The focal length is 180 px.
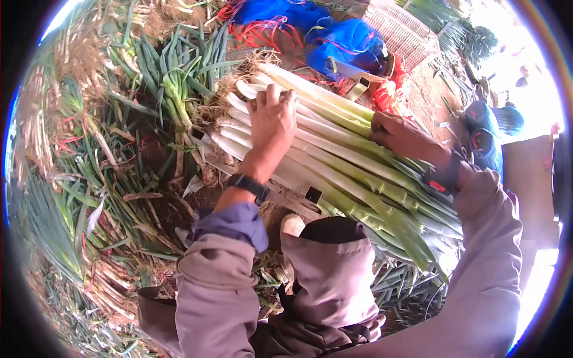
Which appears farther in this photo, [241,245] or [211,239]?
[241,245]

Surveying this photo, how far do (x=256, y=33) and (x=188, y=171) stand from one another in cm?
88.4

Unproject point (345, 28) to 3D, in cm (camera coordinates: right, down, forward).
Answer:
(29.9, -75.7, 66.2)

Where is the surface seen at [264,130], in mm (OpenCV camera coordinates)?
(-38, -85, 317)

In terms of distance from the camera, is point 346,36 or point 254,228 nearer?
point 254,228

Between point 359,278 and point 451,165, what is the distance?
0.260 metres

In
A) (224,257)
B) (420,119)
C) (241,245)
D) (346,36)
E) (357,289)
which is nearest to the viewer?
(224,257)

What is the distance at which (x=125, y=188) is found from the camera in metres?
0.582

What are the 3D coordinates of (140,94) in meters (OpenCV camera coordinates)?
(-0.817, -0.469, 0.705)

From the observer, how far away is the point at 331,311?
27.6 cm

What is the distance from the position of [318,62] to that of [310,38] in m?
0.289

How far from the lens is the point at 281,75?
398 mm

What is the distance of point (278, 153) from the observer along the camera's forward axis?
0.315m

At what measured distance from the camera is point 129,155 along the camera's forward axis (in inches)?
27.14

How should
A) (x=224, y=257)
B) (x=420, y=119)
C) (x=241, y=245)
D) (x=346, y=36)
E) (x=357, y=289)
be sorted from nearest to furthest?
(x=224, y=257) → (x=241, y=245) → (x=357, y=289) → (x=346, y=36) → (x=420, y=119)

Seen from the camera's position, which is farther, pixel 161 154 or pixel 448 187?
pixel 161 154

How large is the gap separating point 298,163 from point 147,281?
85.5 centimetres

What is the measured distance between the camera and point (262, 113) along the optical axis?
12.76 inches

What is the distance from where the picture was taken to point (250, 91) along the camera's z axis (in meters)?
0.355

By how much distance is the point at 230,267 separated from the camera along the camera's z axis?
20.6 cm

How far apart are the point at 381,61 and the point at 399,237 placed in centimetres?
86.9

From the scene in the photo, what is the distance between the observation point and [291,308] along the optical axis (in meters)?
0.357

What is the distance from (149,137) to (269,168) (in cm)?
76.0
